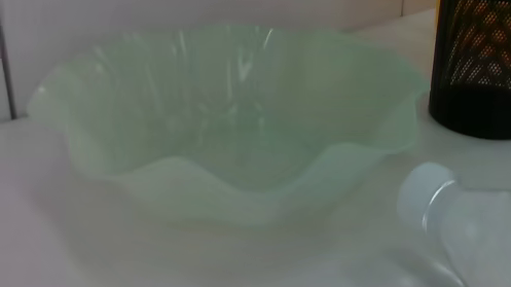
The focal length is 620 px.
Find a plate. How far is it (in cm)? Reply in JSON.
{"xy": [238, 117], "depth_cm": 42.4}
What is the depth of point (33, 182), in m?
0.352
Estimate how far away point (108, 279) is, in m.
0.282
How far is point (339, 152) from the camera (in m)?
0.290
